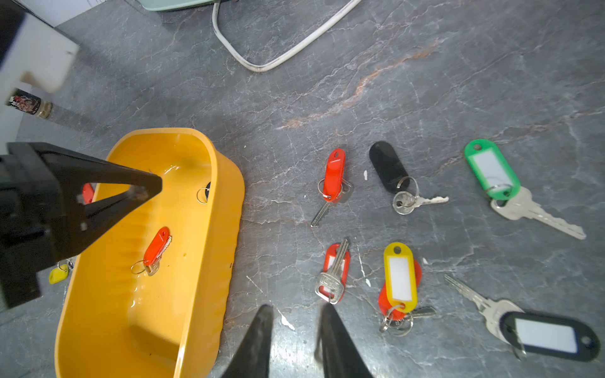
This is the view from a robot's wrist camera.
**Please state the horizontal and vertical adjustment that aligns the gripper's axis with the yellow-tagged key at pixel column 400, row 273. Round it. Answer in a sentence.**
Aligning the claw with the yellow-tagged key at pixel column 400, row 273 in gripper coordinates takes 8 centimetres to the right and 5 centimetres down.

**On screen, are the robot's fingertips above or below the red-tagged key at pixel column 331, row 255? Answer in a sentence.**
In the photo, the robot's fingertips are below the red-tagged key at pixel column 331, row 255.

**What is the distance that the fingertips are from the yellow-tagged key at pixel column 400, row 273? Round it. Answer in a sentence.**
The distance separating the yellow-tagged key at pixel column 400, row 273 from the fingertips is 11 centimetres.

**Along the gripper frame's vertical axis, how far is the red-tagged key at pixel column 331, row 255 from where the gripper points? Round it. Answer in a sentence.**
The gripper's vertical error to the red-tagged key at pixel column 331, row 255, expressed in its own frame, is 5 centimetres down.

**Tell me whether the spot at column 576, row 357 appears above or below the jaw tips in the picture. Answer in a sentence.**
The spot at column 576, row 357 appears below the jaw tips in the picture.

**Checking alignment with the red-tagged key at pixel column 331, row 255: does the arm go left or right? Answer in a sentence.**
The red-tagged key at pixel column 331, row 255 lies to the gripper's right.

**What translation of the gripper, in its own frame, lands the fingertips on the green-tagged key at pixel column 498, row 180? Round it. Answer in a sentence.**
In the end effector's frame, the offset from the fingertips to the green-tagged key at pixel column 498, row 180 is 15 centimetres to the right, 2 centimetres up and 9 centimetres forward.

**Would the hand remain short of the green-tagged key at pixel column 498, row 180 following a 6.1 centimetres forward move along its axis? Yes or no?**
Yes

